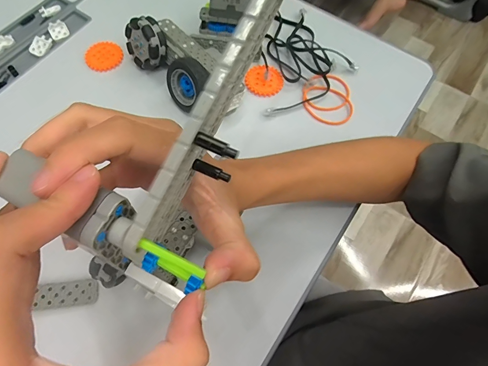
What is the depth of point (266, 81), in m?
0.43
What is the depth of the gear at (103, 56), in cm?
44.6
